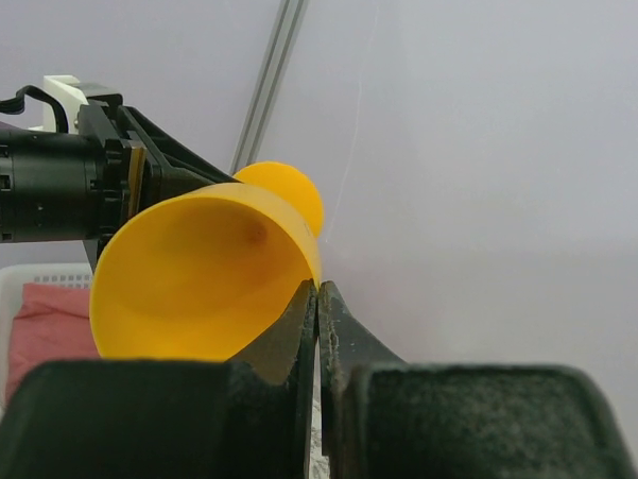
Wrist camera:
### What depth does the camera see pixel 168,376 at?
~0.034 m

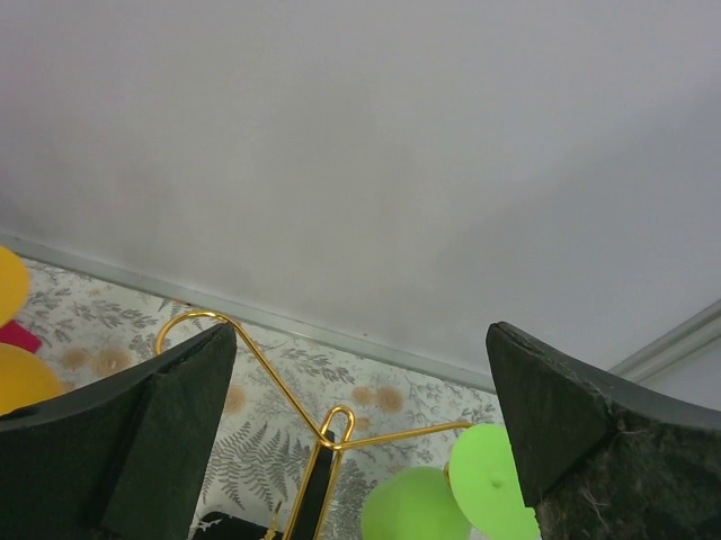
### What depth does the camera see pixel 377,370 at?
~0.639 m

